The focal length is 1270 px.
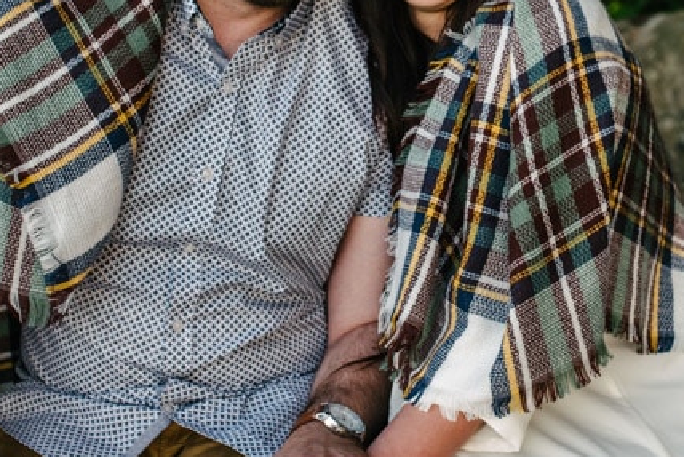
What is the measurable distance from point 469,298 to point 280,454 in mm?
435

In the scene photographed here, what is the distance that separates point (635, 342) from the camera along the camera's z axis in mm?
2354

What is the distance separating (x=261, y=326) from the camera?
256 cm

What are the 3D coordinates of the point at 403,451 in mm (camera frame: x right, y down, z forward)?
(111, 395, 2285)

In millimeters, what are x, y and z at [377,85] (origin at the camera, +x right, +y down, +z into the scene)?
(75, -297, 2623)

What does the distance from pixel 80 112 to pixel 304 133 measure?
45 centimetres

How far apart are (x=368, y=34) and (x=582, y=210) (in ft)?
2.20

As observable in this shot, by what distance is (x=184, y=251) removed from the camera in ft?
8.33

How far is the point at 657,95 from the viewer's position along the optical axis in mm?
4949

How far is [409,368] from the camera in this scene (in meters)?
2.38

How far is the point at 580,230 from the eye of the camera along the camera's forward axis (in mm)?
2273

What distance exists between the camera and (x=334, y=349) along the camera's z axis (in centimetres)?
261

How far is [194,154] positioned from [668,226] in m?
0.94

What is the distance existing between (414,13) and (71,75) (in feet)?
2.38

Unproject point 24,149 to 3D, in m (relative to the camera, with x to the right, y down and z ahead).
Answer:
(-0.58, -0.15, 2.37)

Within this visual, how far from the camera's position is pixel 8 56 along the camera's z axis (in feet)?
7.78

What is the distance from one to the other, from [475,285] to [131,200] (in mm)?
708

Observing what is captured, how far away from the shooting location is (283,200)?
256 cm
